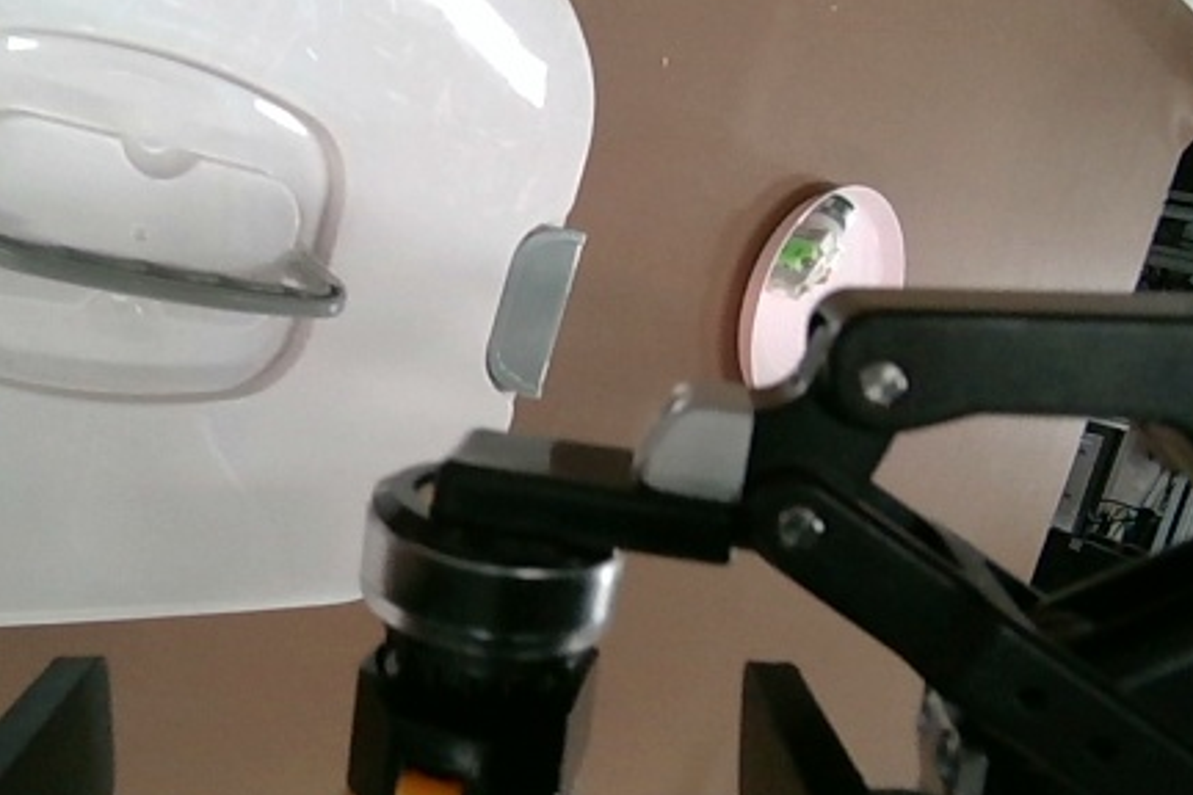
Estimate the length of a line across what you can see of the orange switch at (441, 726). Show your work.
Physical size ≈ 3.9 cm
Edge pixels: (353, 714), (580, 747)
Size in pixels = sqrt((580 - 353)^2 + (747 - 714)^2) = 229 px
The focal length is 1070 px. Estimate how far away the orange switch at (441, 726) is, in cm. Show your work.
Depth = focal length * physical size / size in pixels = 1070 * 3.9 / 229 = 18.2 cm
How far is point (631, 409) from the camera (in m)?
0.69
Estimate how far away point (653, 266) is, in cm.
66.3
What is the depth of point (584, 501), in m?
0.17
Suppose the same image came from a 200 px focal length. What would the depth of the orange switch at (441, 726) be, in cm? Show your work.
Depth = focal length * physical size / size in pixels = 200 * 3.9 / 229 = 3.4 cm
